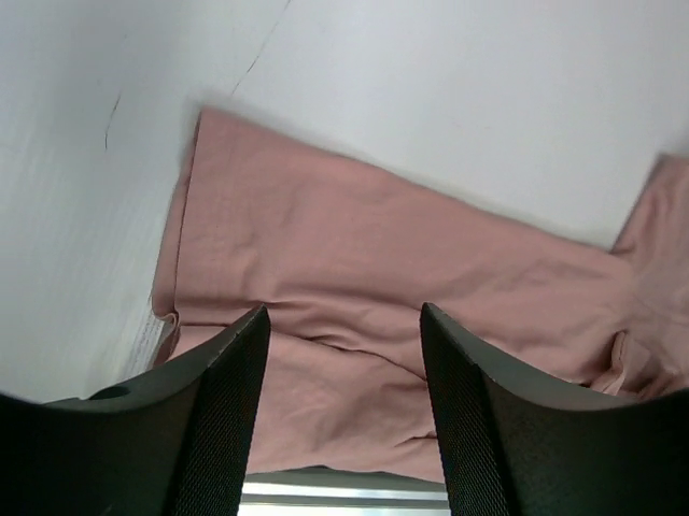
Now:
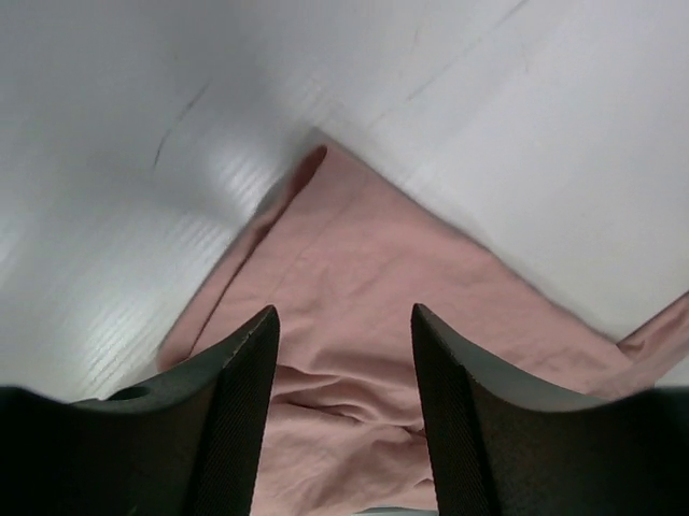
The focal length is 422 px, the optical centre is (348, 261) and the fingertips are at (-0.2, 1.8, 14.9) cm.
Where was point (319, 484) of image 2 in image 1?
[330, 418]
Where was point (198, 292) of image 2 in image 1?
[162, 239]
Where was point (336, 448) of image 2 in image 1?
[333, 380]
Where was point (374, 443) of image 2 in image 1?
[381, 385]
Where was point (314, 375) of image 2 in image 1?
[280, 303]
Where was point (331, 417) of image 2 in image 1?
[314, 345]
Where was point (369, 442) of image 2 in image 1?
[371, 378]
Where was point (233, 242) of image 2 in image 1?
[173, 191]
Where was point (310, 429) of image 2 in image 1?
[296, 353]
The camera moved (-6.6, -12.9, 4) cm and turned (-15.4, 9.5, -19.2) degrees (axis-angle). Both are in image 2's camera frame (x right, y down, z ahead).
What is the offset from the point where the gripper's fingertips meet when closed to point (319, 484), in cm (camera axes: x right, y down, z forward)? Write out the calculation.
Match in image 1: (330, 418)
Lens distortion: small
Without the rotation = (330, 418) rotated by (15.4, -9.5, 19.2) degrees = (232, 277)
Disparity in y = 277 - 484 = -207 px
Pixels from centre = 277 - 261 = 16 px
Depth = (focal length * move down - pixels from centre * move ahead) / disparity = (422 * (-12.9) - 16 * 4) / (-207) = (-5443.8 - 64) / (-207) = -5507.8 / (-207) = 26.6 cm
Right of the camera = (x - centre x) * depth / focal length = (319 - 348) * 26.6 / 422 = -1.8 cm
Down from the camera = (y - centre y) * depth / focal length = (484 - 261) * 26.6 / 422 = 14.1 cm
Offset = (right, down, depth) - fingertips = (-1.8, 14.1, 26.6) - (-0.2, 1.8, 14.9) = (-1.6, 12.3, 11.7) cm
Between the fingers? no
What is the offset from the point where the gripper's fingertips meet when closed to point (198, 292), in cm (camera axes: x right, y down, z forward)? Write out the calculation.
Match in image 1: (162, 239)
Lens distortion: small
Without the rotation = (162, 239) rotated by (15.4, -9.5, 19.2) degrees = (95, 29)
Disparity in y = 29 - 292 = -263 px
Pixels from centre = 29 - 261 = -232 px
Depth = (focal length * move down - pixels from centre * move ahead) / disparity = (422 * (-12.9) - (-232) * 4) / (-263) = (-5443.8 - (-928)) / (-263) = -4515.8 / (-263) = 17.2 cm
Right of the camera = (x - centre x) * depth / focal length = (198 - 348) * 17.2 / 422 = -6.1 cm
Down from the camera = (y - centre y) * depth / focal length = (292 - 261) * 17.2 / 422 = 1.3 cm
Offset = (right, down, depth) - fingertips = (-6.1, 1.3, 17.2) - (-0.2, 1.8, 14.9) = (-5.9, -0.5, 2.3) cm
Between the fingers? no
